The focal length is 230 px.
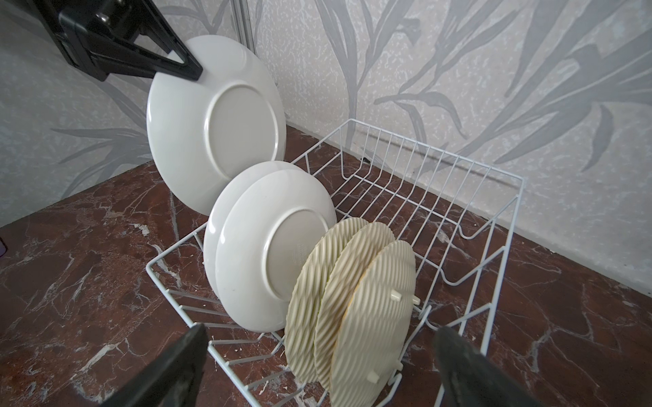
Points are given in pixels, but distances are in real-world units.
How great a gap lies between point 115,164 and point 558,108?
95.3cm

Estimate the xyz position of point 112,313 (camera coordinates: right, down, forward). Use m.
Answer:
(-0.311, 0.153, 0.344)

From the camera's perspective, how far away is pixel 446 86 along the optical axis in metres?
0.44

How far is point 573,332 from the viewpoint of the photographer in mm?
327

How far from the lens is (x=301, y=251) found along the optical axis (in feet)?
0.94

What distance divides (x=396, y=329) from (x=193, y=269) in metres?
0.34

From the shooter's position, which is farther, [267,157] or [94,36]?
[267,157]

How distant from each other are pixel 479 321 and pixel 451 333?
335mm

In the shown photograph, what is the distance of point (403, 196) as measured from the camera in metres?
0.51

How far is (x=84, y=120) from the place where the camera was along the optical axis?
0.53m

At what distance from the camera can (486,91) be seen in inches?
15.95

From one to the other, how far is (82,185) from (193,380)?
0.75 m

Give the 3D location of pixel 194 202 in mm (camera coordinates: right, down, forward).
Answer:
(-142, -3, 262)

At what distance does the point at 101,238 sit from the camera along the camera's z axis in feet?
1.44

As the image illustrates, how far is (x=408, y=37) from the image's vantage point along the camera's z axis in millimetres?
441

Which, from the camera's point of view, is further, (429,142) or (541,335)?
(429,142)

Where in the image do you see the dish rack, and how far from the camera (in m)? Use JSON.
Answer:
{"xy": [423, 169], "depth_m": 0.550}
